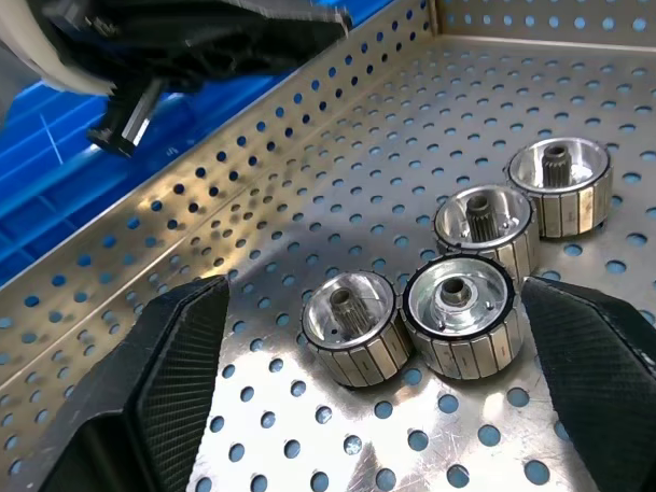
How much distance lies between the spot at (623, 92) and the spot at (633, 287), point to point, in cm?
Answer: about 11.9 cm
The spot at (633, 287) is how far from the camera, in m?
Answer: about 0.139 m
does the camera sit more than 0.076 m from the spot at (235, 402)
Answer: yes
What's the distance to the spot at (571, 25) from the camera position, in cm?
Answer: about 24.4 cm
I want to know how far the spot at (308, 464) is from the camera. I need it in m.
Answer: about 0.135 m
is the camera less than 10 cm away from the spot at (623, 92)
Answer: no
